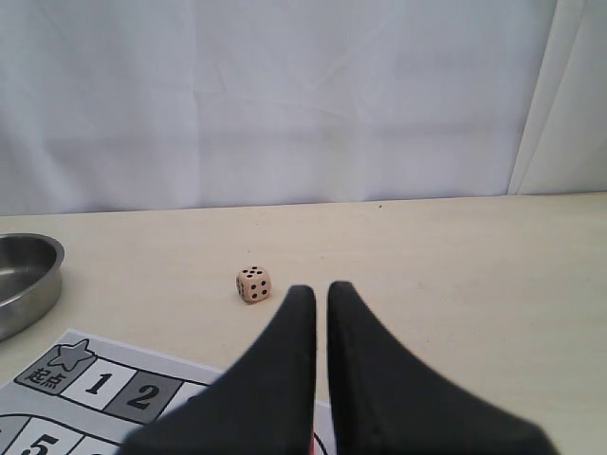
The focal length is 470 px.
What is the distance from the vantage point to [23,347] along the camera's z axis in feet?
1.481

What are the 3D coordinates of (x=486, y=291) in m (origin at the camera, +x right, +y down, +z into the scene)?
(0.196, 0.088, 0.502)

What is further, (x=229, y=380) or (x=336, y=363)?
(x=336, y=363)

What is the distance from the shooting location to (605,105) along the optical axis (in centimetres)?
65.9

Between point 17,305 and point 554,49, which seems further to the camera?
point 554,49

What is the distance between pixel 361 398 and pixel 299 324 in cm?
2.9

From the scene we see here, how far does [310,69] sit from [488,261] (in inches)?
13.49

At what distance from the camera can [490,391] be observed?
38.0cm

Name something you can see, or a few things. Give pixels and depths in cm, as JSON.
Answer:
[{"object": "die", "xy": [253, 282], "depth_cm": 48.8}]

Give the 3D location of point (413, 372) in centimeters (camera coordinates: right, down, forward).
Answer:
(1.7, 2.6, 7.4)

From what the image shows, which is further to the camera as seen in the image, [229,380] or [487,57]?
[487,57]

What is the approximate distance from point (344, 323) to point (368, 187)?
25.30 inches

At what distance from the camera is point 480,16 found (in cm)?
62.1

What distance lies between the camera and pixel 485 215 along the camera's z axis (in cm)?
66.9

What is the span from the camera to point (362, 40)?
0.633 m

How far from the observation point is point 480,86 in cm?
66.1

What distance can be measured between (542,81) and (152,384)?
61.2 centimetres

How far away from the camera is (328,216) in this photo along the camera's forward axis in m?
0.685
